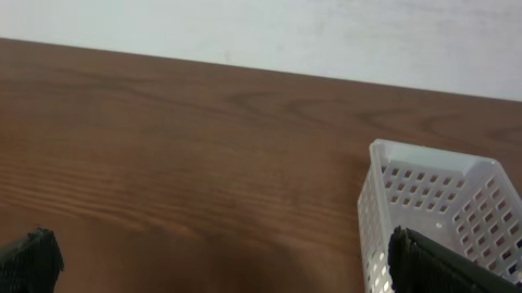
Is 60 centimetres more than the distance from the fingertips to the white basket at [438, 192]? Reply YES or NO.
Answer: YES.
